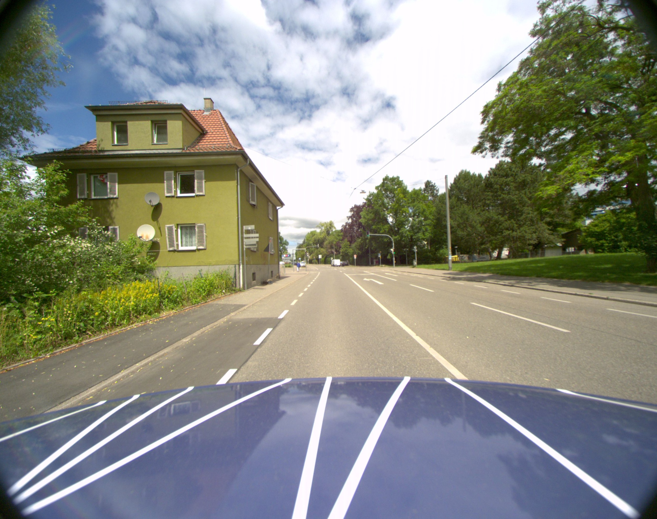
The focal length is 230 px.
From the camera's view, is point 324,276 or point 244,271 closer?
point 244,271

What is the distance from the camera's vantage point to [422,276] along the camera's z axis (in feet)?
68.4

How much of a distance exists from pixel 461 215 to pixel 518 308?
3532 cm

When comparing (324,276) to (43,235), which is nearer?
(43,235)

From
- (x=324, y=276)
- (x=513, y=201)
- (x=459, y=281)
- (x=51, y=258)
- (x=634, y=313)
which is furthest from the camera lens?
(x=513, y=201)

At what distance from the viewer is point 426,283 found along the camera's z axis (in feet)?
48.0

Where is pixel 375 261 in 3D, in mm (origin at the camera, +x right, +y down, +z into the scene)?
(11111, -181, 56730)

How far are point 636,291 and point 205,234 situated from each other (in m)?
18.5

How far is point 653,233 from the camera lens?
1068 cm

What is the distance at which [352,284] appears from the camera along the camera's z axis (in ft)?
51.0

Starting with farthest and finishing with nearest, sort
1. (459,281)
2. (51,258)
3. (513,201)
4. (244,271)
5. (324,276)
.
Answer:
1. (513,201)
2. (324,276)
3. (459,281)
4. (244,271)
5. (51,258)

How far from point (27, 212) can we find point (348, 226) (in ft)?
251

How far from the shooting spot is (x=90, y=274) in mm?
7357

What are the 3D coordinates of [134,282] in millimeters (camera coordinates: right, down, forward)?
(-7407, 779, 8765)

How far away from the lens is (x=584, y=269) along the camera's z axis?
1529cm

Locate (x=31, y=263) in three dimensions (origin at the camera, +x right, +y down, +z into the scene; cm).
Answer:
(-621, 3, 480)

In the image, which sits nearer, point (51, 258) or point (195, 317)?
point (51, 258)

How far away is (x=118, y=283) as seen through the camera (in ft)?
25.5

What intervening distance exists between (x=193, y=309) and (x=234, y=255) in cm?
416

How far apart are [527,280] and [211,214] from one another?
60.2ft

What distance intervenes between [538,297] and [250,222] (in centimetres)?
1431

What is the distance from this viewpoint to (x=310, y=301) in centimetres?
958

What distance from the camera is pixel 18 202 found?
5.12 metres
